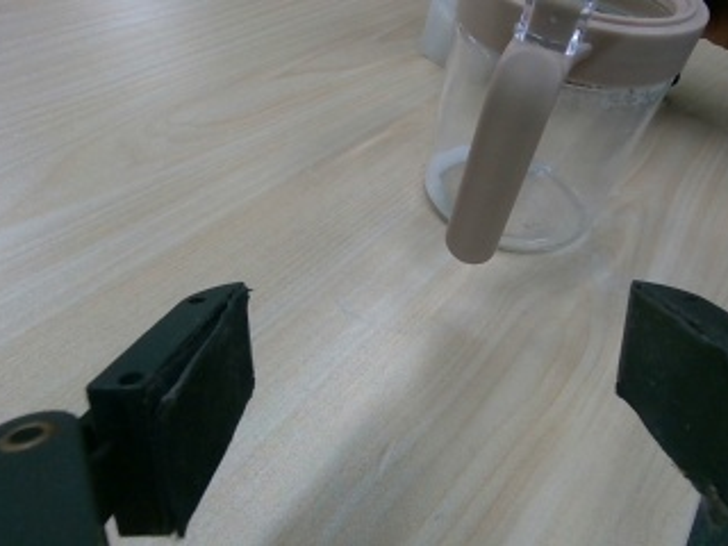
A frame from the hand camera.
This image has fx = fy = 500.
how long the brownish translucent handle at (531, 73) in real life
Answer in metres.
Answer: roughly 0.067 metres
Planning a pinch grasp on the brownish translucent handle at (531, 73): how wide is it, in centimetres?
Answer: roughly 1.7 centimetres
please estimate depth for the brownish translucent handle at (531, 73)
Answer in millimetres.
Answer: roughly 127 millimetres
